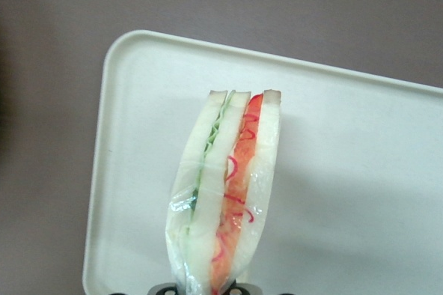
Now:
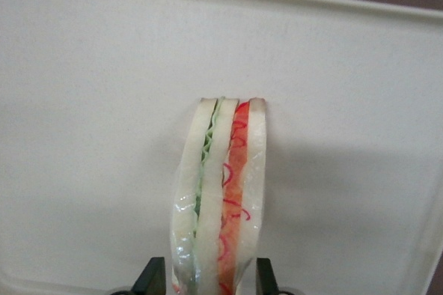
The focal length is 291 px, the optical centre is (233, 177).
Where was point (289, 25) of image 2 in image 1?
[395, 105]
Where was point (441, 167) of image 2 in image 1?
out of view
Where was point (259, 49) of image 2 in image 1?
[365, 122]
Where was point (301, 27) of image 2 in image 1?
[405, 107]
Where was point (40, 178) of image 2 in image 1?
[154, 209]
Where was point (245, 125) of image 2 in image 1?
moved
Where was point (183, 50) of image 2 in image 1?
[299, 117]
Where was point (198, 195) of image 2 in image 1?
moved
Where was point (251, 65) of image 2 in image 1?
[356, 135]
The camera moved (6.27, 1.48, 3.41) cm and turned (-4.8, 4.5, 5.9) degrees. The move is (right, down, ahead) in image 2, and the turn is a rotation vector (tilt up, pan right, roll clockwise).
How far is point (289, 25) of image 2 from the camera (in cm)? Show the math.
Match in image 1: (395, 105)
Lens distortion: small
Without the rotation = (395, 105) rotated by (4.8, -4.5, -5.9) degrees = (361, 67)
Parallax in x = 361 − 289 = 72 px
Pixels from centre = 361 − 233 = 128 px
Depth = (focal length × move right − pixels from centre × move ahead) ÷ parallax = (291 × 6.27 − 128 × 3.41) ÷ 72 = (1824.57 − 436.48) ÷ 72 = 1388.09 ÷ 72 = 19.3 cm
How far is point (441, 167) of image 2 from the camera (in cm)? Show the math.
Match in image 1: out of view, so can't triangulate
Depth ≈ 21.3 cm
